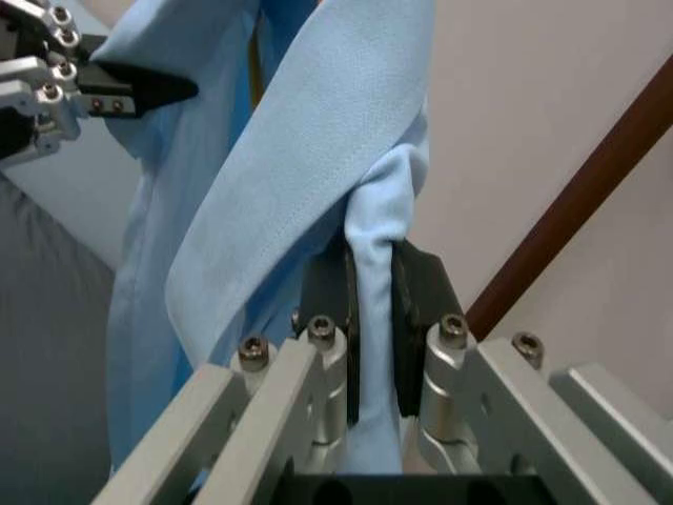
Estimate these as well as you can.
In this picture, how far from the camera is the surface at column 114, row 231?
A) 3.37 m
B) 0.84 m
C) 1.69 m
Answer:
B
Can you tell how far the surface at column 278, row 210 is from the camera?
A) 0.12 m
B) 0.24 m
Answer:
A
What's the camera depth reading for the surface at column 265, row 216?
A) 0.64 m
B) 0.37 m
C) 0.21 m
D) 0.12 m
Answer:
D
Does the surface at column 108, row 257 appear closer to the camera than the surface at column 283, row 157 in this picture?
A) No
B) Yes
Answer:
A
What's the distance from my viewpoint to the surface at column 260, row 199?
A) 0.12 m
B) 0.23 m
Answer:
A
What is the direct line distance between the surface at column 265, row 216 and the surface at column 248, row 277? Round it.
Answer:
0.02 m.
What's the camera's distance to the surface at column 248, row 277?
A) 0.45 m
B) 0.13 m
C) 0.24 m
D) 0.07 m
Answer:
B
